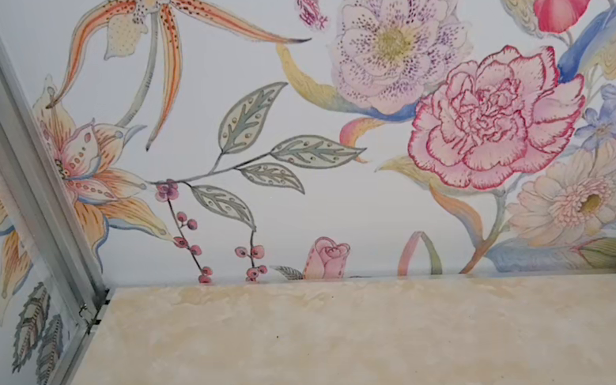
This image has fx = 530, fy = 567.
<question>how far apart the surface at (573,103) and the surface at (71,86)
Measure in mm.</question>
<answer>approx. 458 mm</answer>
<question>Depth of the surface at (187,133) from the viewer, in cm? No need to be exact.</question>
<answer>approx. 54 cm</answer>
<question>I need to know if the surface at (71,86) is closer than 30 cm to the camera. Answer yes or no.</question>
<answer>no</answer>
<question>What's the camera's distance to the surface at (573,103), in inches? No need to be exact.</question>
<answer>approx. 19 in</answer>
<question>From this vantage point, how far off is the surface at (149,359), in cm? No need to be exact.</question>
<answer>approx. 51 cm</answer>
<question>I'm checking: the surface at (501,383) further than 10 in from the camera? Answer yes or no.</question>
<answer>yes</answer>
